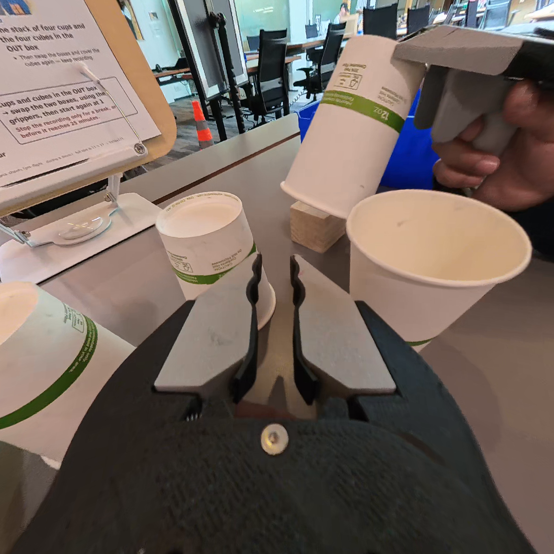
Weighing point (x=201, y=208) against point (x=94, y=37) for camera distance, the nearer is point (x=201, y=208).
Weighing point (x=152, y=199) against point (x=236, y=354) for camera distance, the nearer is point (x=236, y=354).
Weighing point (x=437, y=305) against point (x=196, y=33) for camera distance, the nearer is point (x=437, y=305).
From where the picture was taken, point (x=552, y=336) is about 19 cm away.
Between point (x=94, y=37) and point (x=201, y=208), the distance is 27 cm.
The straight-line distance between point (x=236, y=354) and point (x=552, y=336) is 27 cm.
